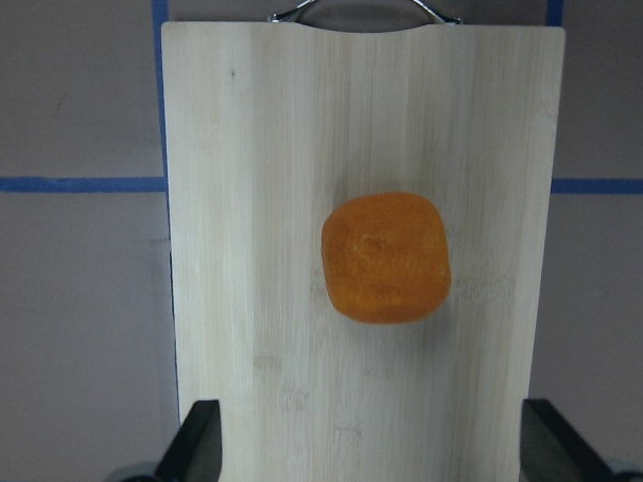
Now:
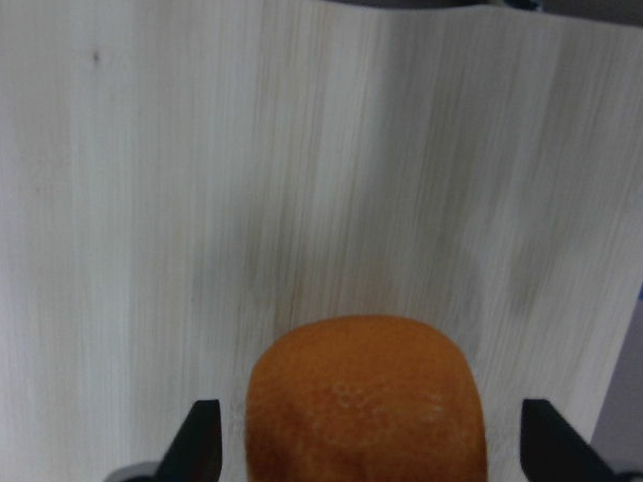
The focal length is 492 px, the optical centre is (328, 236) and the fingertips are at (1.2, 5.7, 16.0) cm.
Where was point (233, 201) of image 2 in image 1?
[306, 144]
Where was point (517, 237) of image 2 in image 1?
[468, 153]
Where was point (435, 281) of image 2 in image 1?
[423, 182]
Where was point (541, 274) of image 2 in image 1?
[487, 174]
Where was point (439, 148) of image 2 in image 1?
[416, 104]
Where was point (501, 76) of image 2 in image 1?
[444, 61]
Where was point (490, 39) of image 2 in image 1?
[435, 42]
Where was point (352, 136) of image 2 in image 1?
[367, 102]
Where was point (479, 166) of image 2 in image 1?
[439, 113]
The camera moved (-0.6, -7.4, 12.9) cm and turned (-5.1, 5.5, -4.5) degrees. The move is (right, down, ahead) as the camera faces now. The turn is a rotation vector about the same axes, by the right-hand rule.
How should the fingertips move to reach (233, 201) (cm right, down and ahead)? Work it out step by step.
Same point in image 1: (306, 144)
Lens distortion: small
With the camera's turn undone = (306, 144) rotated by (5.1, -5.5, 4.5) degrees = (267, 93)
Parallax in y = 93 − 201 = -108 px
Pixels from centre = 93 − 236 = -143 px
Depth = (focal length × move down − pixels from centre × move ahead) ÷ parallax = (492 × (-7.4) − (-143) × 12.9) ÷ (-108) = (-3640.8 − (-1844.7)) ÷ (-108) = -1796.1 ÷ (-108) = 16.6 cm
Right of the camera = (x − centre x) × depth ÷ focal length = (233 − 328) × 16.6 ÷ 492 = -3.2 cm
Down from the camera = (y − centre y) × depth ÷ focal length = (201 − 236) × 16.6 ÷ 492 = -1.2 cm
Offset = (right, down, depth) − fingertips = (-3.2, -1.2, 16.6) − (1.2, 5.7, 16.0) = (-4.4, -6.9, 0.6) cm
Between the fingers? no
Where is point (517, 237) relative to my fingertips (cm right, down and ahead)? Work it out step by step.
Same point in image 1: (468, 153)
Lens distortion: small
With the camera's turn undone = (468, 153) rotated by (5.1, -5.5, 4.5) degrees = (428, 119)
Parallax in y = 119 − 237 = -118 px
Pixels from centre = 119 − 236 = -117 px
Depth = (focal length × move down − pixels from centre × move ahead) ÷ parallax = (492 × (-7.4) − (-117) × 12.9) ÷ (-118) = (-3640.8 − (-1509.3)) ÷ (-118) = -2131.5 ÷ (-118) = 18.1 cm
Right of the camera = (x − centre x) × depth ÷ focal length = (517 − 328) × 18.1 ÷ 492 = 7.0 cm
Down from the camera = (y − centre y) × depth ÷ focal length = (237 − 236) × 18.1 ÷ 492 = 0.0 cm
Offset = (right, down, depth) − fingertips = (7.0, 0.0, 18.1) − (1.2, 5.7, 16.0) = (5.8, -5.7, 2.1) cm
Between the fingers? no
